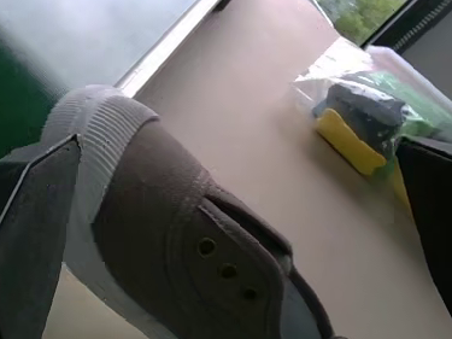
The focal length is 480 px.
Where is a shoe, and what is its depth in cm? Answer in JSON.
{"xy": [165, 246], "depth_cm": 13.6}
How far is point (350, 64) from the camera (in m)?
0.493
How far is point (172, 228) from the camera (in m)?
0.135
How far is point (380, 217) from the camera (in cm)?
40.8
